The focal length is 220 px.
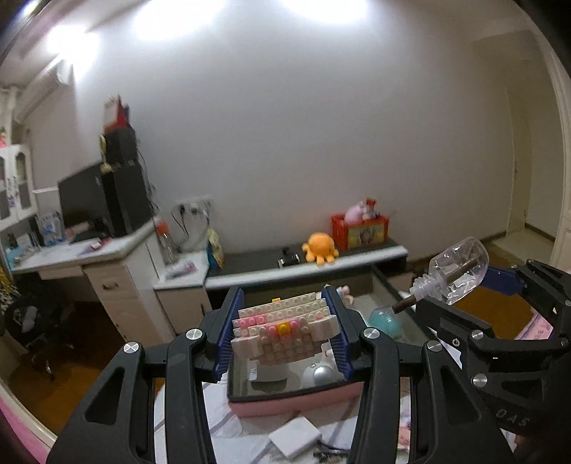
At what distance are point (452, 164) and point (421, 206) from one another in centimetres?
54.2

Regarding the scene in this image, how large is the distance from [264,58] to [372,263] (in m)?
1.379

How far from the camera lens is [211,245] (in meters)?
1.186

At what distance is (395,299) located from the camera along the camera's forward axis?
330 millimetres

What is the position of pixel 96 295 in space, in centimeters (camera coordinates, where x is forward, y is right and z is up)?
(145.4, -171.2, -56.2)

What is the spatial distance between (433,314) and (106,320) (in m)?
2.087

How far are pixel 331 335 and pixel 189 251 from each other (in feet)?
4.683

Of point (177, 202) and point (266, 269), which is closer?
point (266, 269)

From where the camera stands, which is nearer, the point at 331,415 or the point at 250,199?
the point at 331,415

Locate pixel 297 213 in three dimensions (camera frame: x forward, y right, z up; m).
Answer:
(1.385, 0.108, 0.138)

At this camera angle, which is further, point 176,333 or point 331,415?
point 176,333

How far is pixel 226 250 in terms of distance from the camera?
1.410 meters

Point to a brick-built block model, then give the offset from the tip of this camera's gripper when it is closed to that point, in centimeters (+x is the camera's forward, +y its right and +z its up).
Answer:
(281,333), offset (-5.5, 0.1, -0.2)

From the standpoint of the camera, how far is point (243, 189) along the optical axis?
129.2 cm

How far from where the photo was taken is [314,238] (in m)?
1.184

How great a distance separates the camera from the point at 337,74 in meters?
1.099

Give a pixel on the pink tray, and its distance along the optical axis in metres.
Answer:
[293, 401], 0.198 metres

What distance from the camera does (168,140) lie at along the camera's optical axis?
3.677 ft

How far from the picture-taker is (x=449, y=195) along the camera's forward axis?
1.501m
